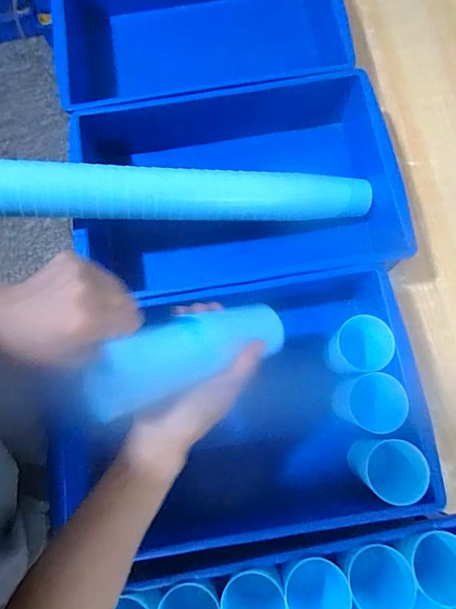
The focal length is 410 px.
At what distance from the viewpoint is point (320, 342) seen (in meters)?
0.55

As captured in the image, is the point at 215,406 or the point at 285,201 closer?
the point at 215,406

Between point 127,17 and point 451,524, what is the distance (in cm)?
86.6

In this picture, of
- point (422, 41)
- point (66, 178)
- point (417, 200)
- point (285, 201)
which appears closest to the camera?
point (66, 178)

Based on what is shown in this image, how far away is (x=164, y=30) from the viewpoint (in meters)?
0.72

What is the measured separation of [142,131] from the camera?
57.4 cm

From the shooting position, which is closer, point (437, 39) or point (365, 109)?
point (365, 109)

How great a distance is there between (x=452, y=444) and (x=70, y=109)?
668 millimetres

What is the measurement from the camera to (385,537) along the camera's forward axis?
41.3 centimetres

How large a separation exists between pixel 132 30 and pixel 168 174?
16.17 inches

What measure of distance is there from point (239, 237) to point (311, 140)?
19.4 cm

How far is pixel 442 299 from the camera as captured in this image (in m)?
0.58

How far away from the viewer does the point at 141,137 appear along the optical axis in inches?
22.84

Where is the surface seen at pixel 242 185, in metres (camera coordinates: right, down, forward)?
(0.018, -0.149, 0.516)

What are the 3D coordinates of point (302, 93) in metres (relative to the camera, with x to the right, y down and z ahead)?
(0.102, -0.288, 0.562)

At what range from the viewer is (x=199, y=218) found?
52.0cm

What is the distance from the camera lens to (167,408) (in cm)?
34.9

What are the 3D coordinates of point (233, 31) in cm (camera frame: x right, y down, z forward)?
(0.9, -47.9, 72.1)

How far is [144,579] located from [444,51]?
883mm

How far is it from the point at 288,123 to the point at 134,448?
0.51 meters

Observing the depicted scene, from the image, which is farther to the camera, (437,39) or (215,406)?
(437,39)

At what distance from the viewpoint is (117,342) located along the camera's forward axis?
0.35 meters

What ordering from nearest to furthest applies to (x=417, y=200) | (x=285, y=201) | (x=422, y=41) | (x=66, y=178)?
(x=66, y=178)
(x=285, y=201)
(x=417, y=200)
(x=422, y=41)
